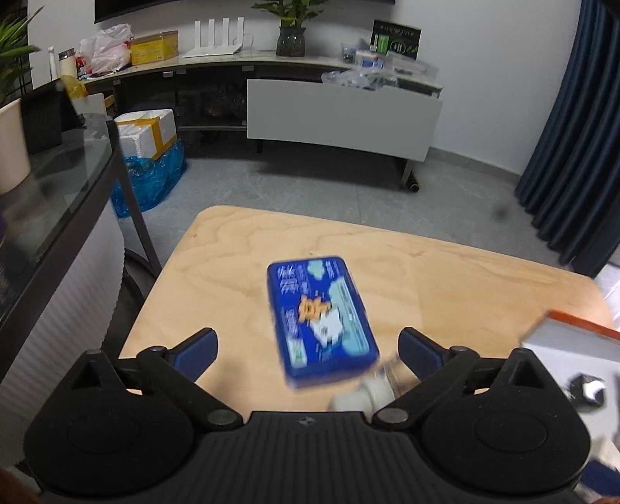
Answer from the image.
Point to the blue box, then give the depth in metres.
(322, 318), 0.181 meters

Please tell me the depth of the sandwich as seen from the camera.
There isn't a sandwich in this view.

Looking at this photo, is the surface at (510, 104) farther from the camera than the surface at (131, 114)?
yep

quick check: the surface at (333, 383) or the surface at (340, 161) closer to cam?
the surface at (333, 383)

